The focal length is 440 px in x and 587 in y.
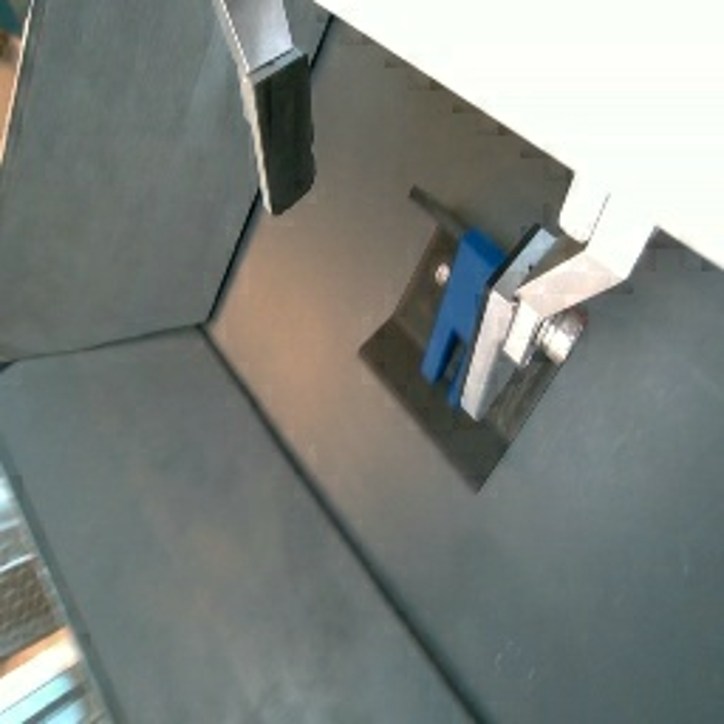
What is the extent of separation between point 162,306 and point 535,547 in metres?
0.390

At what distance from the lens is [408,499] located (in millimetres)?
373

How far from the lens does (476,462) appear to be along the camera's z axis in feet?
1.030

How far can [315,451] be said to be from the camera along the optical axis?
41.9 cm

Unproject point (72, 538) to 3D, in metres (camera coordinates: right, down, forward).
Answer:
(-0.254, 0.120, 0.394)

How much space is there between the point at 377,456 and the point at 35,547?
1.025ft

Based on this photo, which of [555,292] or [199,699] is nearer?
[555,292]

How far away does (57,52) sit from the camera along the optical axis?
1.209ft

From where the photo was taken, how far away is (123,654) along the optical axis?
0.359 m

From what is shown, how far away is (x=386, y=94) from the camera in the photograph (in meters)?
0.366

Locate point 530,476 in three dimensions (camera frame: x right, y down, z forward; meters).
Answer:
(0.130, 0.063, 0.323)

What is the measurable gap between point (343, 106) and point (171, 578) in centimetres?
34.5

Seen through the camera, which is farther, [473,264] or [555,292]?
[473,264]

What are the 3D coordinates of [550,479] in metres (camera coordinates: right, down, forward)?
(0.142, 0.063, 0.316)

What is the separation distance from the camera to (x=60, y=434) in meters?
0.433

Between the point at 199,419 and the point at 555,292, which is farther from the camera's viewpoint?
the point at 199,419

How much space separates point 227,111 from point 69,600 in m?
0.350

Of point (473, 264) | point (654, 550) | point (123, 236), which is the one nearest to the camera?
point (473, 264)

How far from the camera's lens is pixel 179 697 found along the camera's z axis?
1.140ft

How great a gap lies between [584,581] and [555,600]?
0.92 inches

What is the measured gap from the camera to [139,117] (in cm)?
39.4

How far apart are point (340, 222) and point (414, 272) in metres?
0.082

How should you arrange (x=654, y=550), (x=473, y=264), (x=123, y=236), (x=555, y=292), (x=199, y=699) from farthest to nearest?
1. (x=123, y=236)
2. (x=199, y=699)
3. (x=654, y=550)
4. (x=473, y=264)
5. (x=555, y=292)
